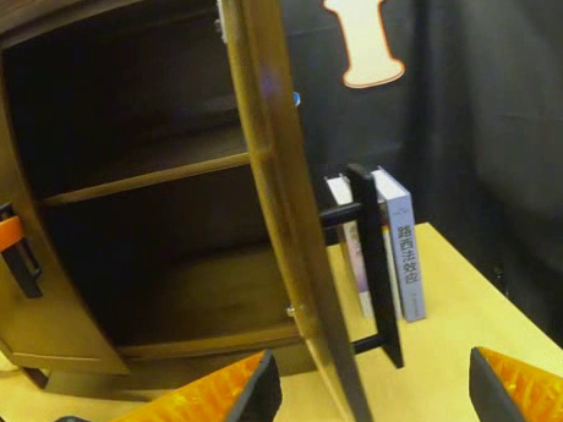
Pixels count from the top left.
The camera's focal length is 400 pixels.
**Find the distance between the light tabletop at x=441, y=394 and the camera.**
About 402 mm.

**Of the two, pixel x=96, y=16 and pixel x=496, y=22, which is closest to the camera?**
Pretty sure it's pixel x=96, y=16.

**In terms of depth, which comes first from the camera: pixel x=447, y=4 or pixel x=529, y=32?**
That would be pixel x=529, y=32.

**Tell me how far it is between pixel x=529, y=32 and the light tabletop at x=441, y=394.**
The distance is about 762 mm.

**Tell me the distance between the camera and pixel x=542, y=97.**
About 617 mm.

